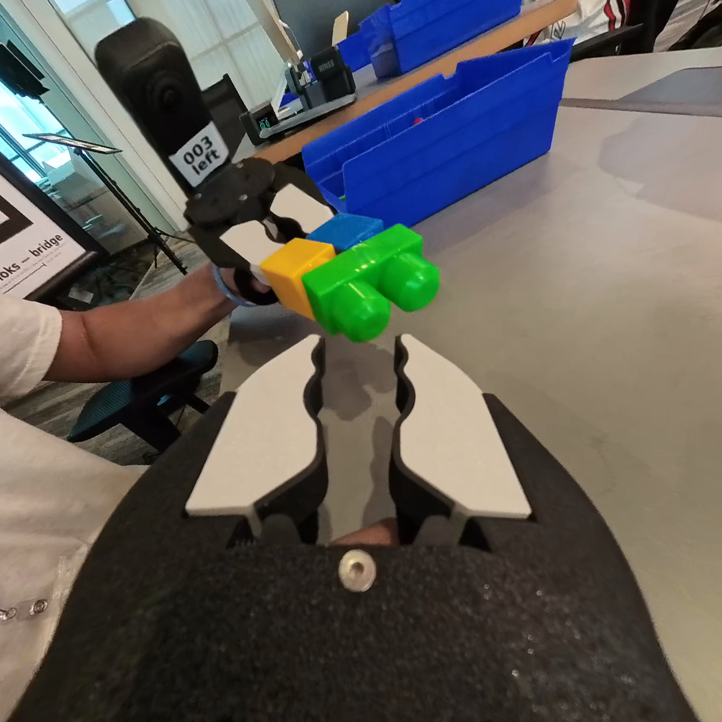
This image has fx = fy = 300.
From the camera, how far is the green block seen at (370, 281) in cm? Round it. 15 cm.
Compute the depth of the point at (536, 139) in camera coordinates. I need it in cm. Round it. 37 cm.
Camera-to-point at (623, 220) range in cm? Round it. 26 cm.
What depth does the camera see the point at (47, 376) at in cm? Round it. 36 cm.
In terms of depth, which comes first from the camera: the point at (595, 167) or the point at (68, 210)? The point at (595, 167).
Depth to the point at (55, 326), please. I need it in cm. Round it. 35 cm.
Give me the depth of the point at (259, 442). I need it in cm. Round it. 8 cm.
